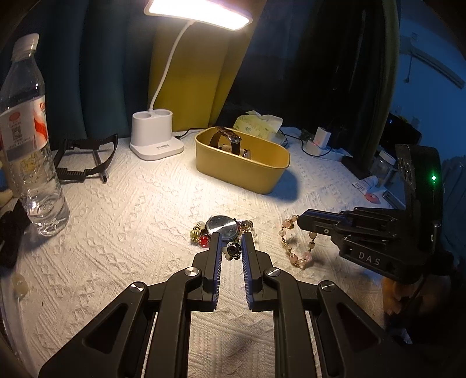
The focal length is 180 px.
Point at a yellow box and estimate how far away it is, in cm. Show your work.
Pixel: (241, 174)
Endpoints: (196, 143), (282, 174)
Apparent size = sqrt((282 - 196)^2 + (174 - 143)^2) = 91 px
True size ≈ 14.4 cm
Distance from the camera = focal length * true size / apparent size = 180 * 14.4 / 91 = 28.5 cm
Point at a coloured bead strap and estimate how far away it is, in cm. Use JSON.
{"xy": [204, 240], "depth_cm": 18.9}
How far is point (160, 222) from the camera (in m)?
0.201
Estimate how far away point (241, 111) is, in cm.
60.1
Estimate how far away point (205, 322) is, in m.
0.123
